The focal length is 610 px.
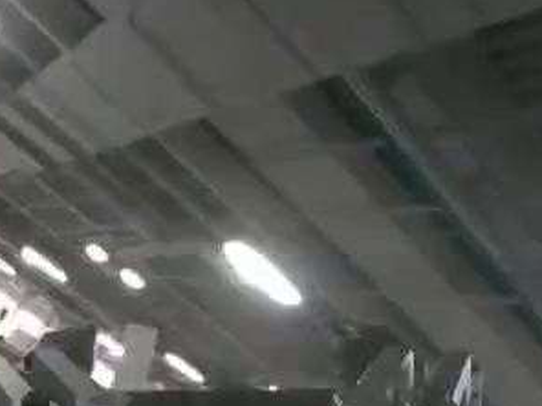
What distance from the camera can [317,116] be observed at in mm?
5189

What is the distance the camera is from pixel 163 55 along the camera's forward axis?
186.52 inches

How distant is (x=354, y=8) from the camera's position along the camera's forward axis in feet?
11.271

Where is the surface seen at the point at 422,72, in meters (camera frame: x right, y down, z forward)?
(0.993, -0.877, 4.217)

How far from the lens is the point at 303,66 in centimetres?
401.1

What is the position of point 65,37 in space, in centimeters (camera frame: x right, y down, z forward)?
(-202.0, -162.3, 570.4)

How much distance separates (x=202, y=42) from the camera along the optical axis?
4360 millimetres

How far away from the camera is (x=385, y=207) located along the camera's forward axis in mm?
5591

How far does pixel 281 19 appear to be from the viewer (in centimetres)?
377.8

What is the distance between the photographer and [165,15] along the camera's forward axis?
14.178ft

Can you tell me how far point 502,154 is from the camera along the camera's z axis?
4598 mm

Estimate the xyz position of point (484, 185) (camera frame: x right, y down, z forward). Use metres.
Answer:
(1.578, -0.133, 4.804)
